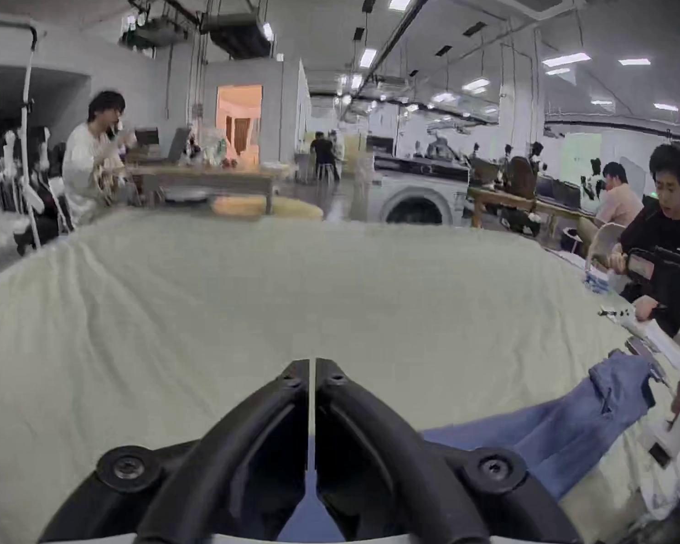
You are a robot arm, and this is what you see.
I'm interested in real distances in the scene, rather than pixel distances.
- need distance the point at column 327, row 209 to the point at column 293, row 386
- 13 ft
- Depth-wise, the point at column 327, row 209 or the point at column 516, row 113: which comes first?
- the point at column 327, row 209
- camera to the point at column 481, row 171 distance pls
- 5 ft
